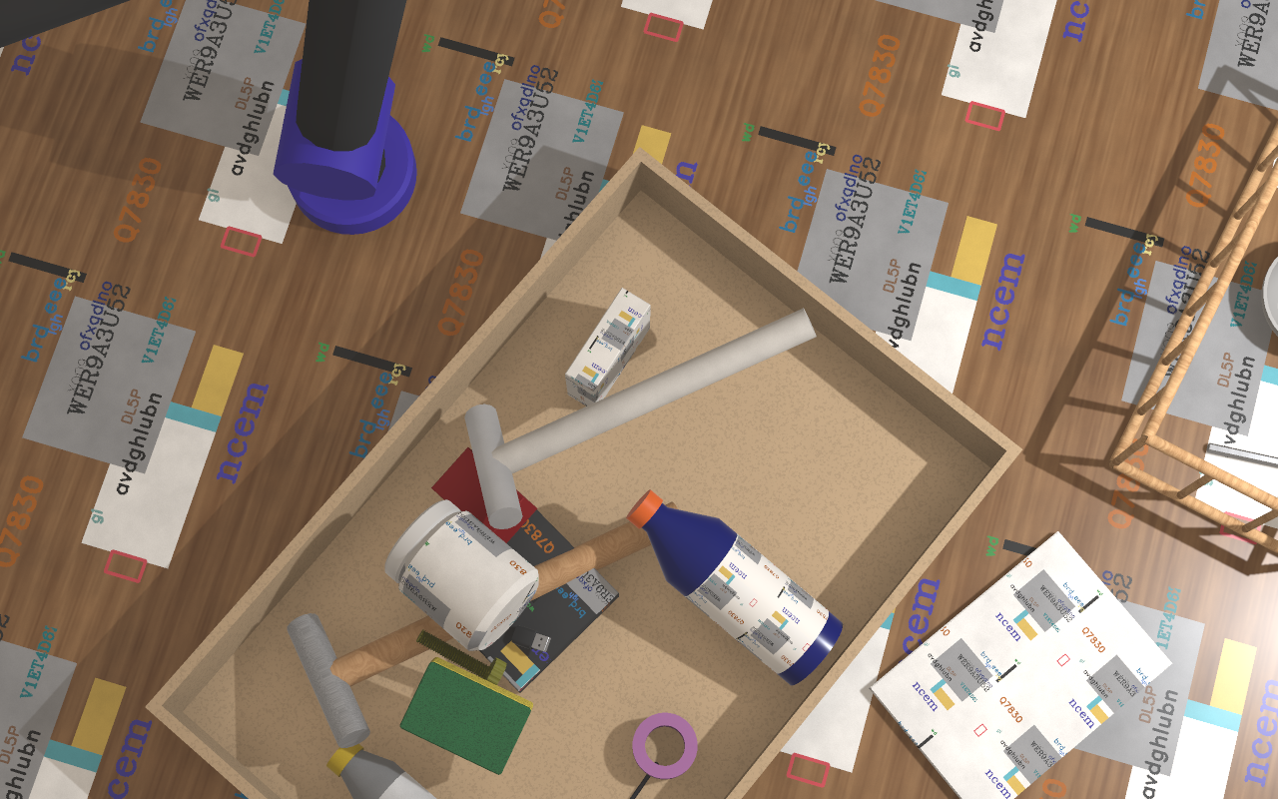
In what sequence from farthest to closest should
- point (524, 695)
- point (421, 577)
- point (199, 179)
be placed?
point (199, 179)
point (524, 695)
point (421, 577)

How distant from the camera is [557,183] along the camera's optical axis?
1.68 meters

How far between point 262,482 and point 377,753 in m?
0.25

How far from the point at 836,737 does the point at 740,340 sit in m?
0.34

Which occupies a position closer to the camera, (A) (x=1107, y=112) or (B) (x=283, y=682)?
(B) (x=283, y=682)

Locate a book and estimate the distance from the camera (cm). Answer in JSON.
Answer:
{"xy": [1020, 675], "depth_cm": 158.0}

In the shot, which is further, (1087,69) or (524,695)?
(1087,69)

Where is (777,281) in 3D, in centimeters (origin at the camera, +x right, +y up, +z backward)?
(11.5, 9.9, -161.6)

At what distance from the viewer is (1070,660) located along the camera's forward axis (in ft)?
5.19

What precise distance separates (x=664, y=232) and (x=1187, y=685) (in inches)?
22.69

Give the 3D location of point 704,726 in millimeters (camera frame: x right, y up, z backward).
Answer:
(53, -266, -1577)

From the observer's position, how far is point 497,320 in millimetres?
1579

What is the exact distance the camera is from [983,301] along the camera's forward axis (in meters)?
1.66

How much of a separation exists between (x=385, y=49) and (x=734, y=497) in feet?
1.63

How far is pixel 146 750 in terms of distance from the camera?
5.166ft

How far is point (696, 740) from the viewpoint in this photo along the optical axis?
61.13 inches

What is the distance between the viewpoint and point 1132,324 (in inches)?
65.24

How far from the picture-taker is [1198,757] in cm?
157.6
